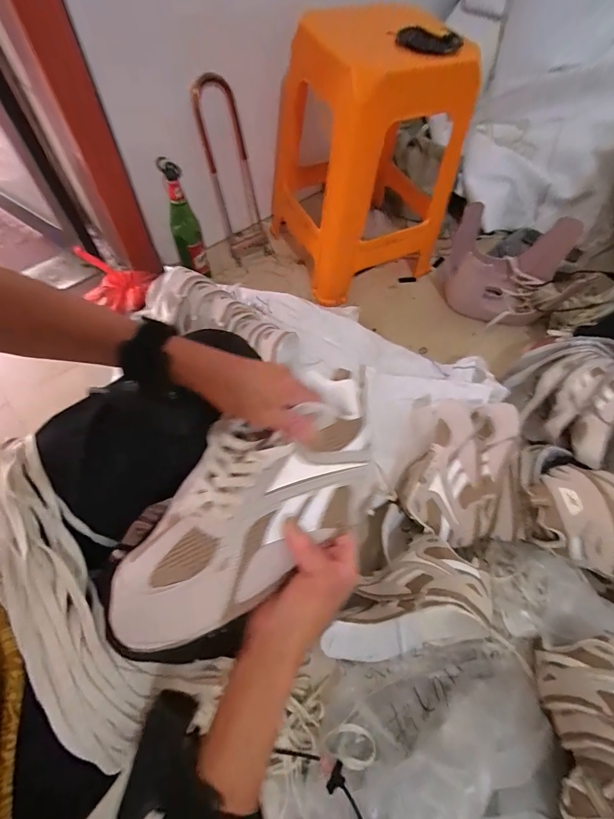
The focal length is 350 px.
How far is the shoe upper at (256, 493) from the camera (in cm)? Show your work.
Endpoints: (107, 615), (366, 410)
Actual size: about 27.2 cm
Apparent size = sqrt((366 - 107)^2 + (615 - 410)^2) = 330 px
Distance from the camera = focal length * actual size / apparent size = 350 * 27.2 / 330 = 28.8 cm
